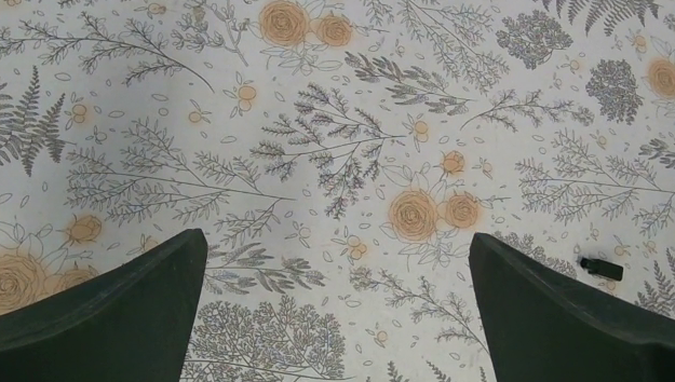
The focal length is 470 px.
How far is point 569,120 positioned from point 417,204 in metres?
0.163

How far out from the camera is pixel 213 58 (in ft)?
1.147

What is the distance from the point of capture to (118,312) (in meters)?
0.091

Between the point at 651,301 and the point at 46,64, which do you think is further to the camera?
the point at 651,301

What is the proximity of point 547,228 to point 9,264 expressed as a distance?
0.394m

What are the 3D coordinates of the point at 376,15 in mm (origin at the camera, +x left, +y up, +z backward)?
(-32, 145, -380)

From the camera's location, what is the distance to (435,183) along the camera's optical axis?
36.7cm

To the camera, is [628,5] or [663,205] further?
[628,5]

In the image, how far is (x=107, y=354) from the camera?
8.7 centimetres

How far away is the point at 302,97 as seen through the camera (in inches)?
14.08

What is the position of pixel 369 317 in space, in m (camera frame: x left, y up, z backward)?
(-0.024, -0.093, -0.341)

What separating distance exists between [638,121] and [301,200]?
0.316 meters

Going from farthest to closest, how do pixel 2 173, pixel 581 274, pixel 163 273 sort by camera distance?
pixel 581 274
pixel 2 173
pixel 163 273

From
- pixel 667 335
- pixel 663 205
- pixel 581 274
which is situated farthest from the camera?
pixel 663 205

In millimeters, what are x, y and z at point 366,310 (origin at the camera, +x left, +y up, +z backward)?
(-22, -87, -342)

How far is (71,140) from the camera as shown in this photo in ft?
1.058

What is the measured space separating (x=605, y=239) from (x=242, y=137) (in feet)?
1.021

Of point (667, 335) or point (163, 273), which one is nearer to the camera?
point (667, 335)

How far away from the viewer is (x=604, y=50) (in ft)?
1.373

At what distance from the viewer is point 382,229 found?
35.3 centimetres

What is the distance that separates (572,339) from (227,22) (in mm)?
340

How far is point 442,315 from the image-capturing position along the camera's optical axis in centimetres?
35.1

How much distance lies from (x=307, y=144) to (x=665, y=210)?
32.4 centimetres
